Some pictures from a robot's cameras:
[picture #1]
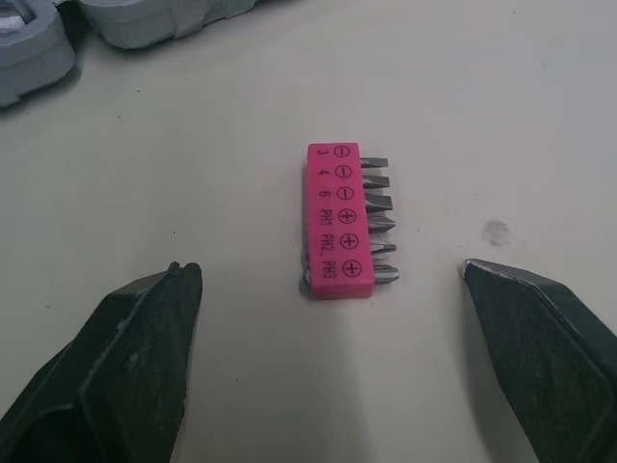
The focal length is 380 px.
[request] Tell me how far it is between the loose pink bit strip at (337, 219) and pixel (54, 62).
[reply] Approximately 0.112 m.
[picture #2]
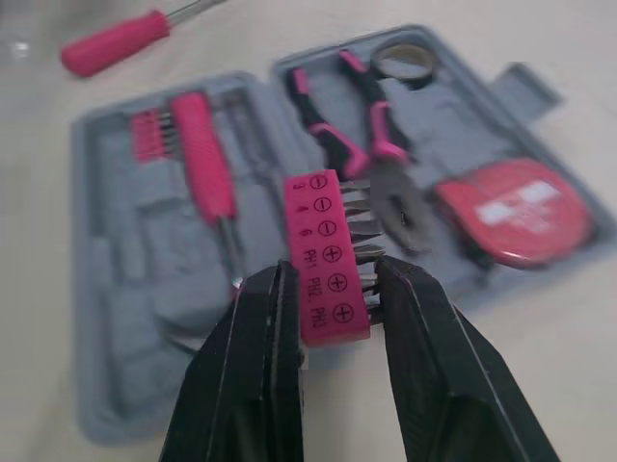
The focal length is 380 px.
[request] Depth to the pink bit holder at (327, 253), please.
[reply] Approximately 0.100 m.
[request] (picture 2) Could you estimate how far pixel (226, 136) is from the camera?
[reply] Approximately 0.230 m.
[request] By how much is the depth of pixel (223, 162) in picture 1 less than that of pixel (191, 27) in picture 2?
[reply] 0.197 m.
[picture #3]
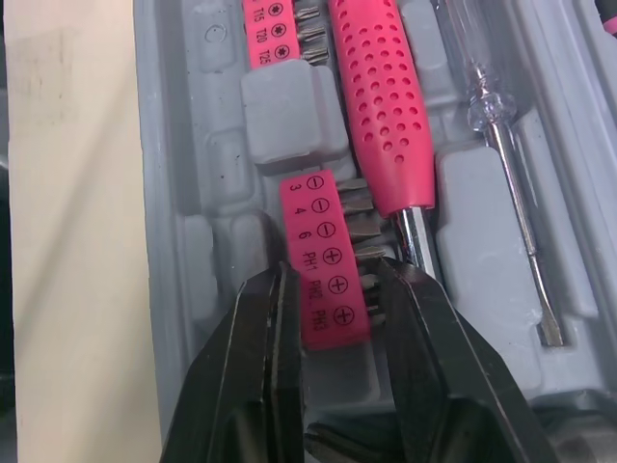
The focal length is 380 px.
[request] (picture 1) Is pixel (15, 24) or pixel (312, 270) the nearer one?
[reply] Pixel (312, 270).
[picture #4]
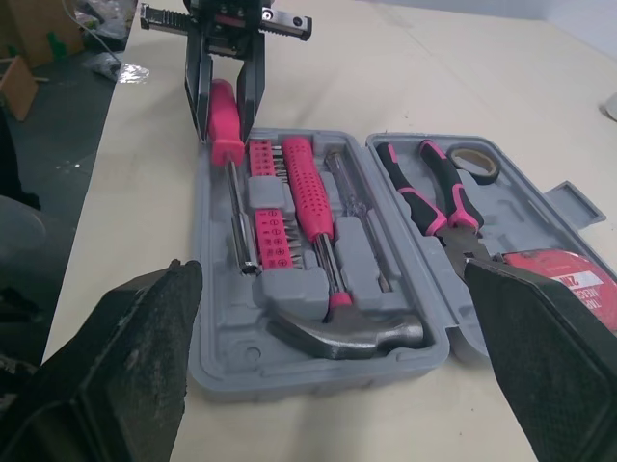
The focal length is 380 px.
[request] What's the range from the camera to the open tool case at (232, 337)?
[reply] Approximately 0.177 m.
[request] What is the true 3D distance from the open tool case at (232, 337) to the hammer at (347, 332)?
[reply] Approximately 0.054 m.
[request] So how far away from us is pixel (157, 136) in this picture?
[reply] Approximately 0.293 m.
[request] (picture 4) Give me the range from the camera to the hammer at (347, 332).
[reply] Approximately 0.179 m.
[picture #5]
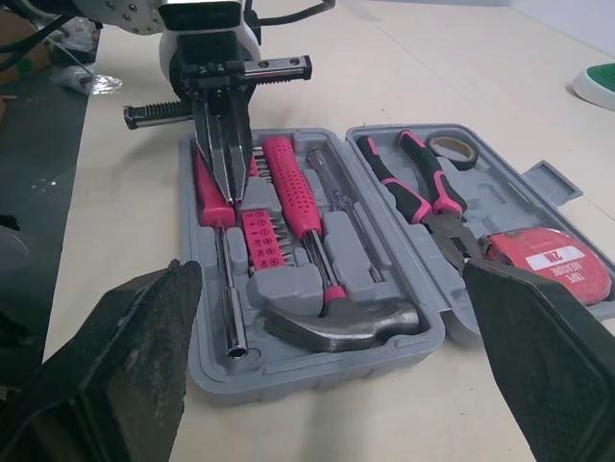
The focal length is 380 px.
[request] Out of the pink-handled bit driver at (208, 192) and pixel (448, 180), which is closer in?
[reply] The pink-handled bit driver at (208, 192).
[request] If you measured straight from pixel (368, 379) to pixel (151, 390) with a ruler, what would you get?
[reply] Approximately 0.133 m.
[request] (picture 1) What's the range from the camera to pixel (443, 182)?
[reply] Approximately 0.113 m.
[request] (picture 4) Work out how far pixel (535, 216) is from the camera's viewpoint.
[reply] Approximately 0.270 m.
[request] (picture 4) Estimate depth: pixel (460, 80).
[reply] Approximately 0.476 m.
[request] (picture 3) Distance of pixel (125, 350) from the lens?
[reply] Approximately 0.123 m.
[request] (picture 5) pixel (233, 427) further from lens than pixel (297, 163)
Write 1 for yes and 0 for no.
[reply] 0
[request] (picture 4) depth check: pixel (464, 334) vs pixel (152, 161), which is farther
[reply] Pixel (152, 161).
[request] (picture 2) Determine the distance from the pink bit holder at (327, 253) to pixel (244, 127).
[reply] Approximately 0.156 m.
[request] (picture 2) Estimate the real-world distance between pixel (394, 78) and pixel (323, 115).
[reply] Approximately 0.057 m.
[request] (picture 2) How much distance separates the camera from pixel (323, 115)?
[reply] Approximately 0.233 m.
